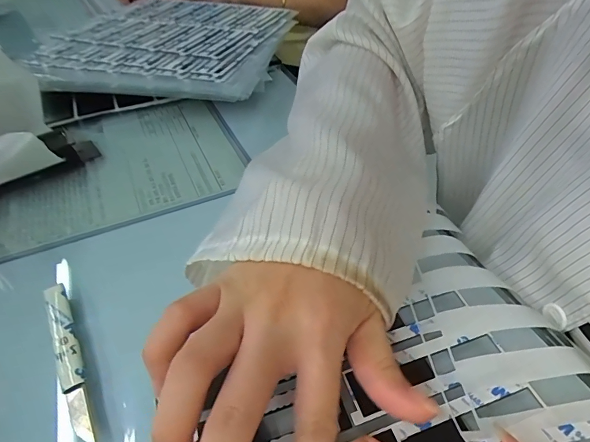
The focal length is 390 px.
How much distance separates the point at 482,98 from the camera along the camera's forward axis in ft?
0.87

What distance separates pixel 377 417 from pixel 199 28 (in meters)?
0.48

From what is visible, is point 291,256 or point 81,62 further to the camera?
point 81,62

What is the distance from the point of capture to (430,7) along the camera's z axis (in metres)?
0.26

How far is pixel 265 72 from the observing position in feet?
1.46

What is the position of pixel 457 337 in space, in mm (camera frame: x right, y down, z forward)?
(90, 65, 208)

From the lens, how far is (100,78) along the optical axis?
423 millimetres

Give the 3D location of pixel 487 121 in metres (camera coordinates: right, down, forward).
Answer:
(0.140, -0.072, 0.280)

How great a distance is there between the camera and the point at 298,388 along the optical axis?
0.528ft

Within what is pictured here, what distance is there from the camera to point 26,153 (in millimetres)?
327

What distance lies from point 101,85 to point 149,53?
0.07m

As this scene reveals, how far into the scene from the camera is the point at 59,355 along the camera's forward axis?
21.7 centimetres

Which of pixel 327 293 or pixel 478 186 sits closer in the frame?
pixel 327 293

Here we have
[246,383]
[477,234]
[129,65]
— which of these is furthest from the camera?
[129,65]

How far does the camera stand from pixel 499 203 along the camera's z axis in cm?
26.0

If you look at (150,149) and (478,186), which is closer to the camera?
(478,186)

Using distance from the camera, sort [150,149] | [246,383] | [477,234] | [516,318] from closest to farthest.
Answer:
[246,383] → [516,318] → [477,234] → [150,149]

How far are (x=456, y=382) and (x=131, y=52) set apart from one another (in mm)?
458

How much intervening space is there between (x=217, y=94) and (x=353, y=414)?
1.031 feet

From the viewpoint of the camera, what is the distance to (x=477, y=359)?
19.7 cm

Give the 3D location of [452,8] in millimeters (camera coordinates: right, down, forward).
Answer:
(100, -133, 248)

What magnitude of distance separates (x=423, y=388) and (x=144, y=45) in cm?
46.2

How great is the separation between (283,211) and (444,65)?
0.16 meters
